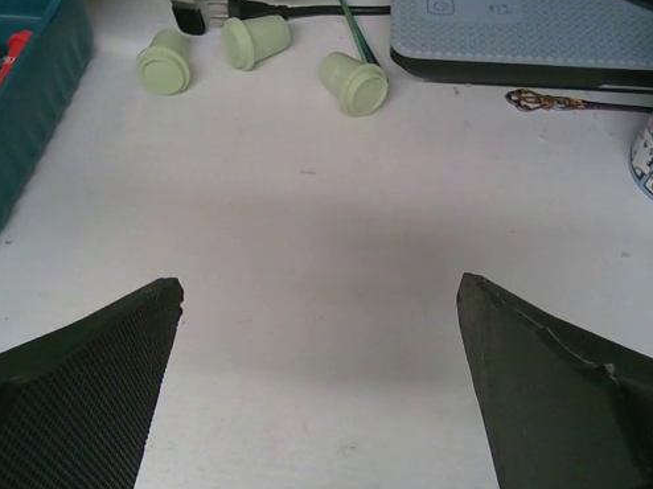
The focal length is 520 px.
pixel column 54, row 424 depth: 3.3 in
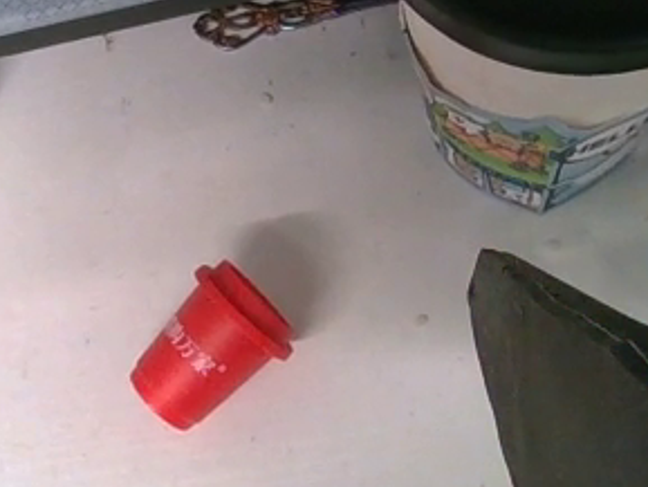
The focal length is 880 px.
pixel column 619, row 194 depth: 11.0 in
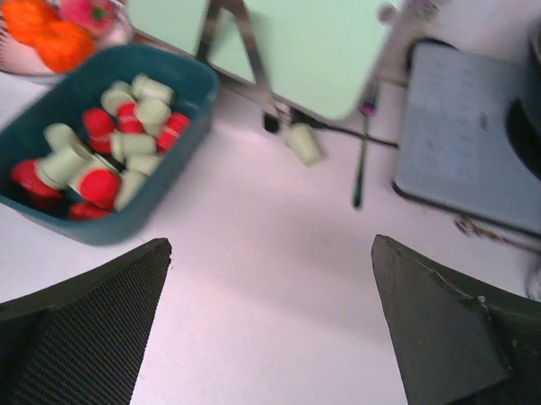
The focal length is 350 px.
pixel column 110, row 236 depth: 12.5 in
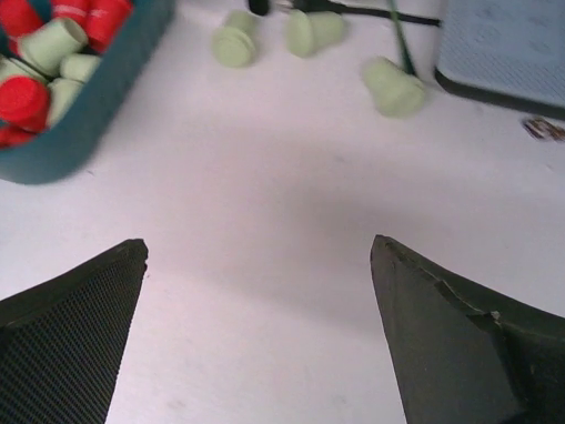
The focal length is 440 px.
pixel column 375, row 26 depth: 15.1 in
